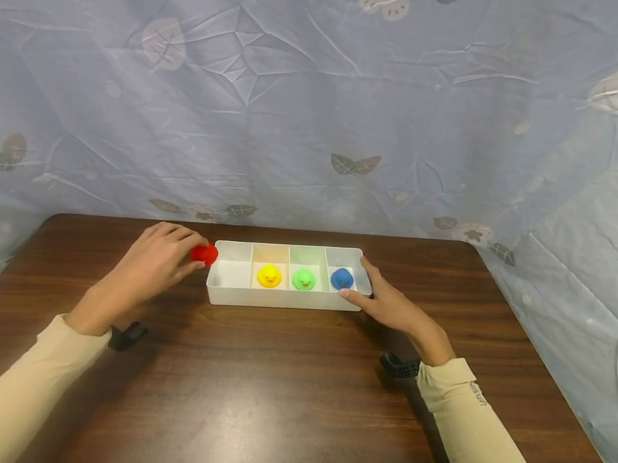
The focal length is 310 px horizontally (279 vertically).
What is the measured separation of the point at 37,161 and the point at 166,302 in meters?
0.372

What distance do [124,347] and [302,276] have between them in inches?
12.90

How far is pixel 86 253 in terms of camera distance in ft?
1.982

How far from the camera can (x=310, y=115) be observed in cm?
48.7

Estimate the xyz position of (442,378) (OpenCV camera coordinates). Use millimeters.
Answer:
(172, 212, 423)

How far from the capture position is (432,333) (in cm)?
45.9

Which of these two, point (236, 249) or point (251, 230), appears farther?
point (251, 230)

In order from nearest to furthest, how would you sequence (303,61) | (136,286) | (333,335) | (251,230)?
(136,286) → (303,61) → (333,335) → (251,230)

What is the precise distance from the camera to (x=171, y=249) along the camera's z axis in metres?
0.398

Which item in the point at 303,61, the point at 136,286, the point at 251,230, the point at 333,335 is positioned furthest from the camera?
the point at 251,230

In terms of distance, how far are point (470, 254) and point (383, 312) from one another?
0.397 m

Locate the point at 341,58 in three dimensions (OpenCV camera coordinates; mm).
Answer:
(42, -252, 414)

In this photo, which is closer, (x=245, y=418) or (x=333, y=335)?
(x=245, y=418)

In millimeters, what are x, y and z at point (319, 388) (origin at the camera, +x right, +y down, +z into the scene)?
(16, 271, 488)

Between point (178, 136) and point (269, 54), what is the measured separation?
20.8cm

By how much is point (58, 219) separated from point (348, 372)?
71.8 cm

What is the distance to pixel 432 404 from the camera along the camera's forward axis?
42.7 centimetres

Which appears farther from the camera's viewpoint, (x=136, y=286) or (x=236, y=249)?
(x=236, y=249)

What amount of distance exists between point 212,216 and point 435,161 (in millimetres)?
469

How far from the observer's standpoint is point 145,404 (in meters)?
0.429

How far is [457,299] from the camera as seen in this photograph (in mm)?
665

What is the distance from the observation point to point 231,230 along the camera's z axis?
2.378 feet

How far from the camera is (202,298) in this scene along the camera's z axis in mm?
562
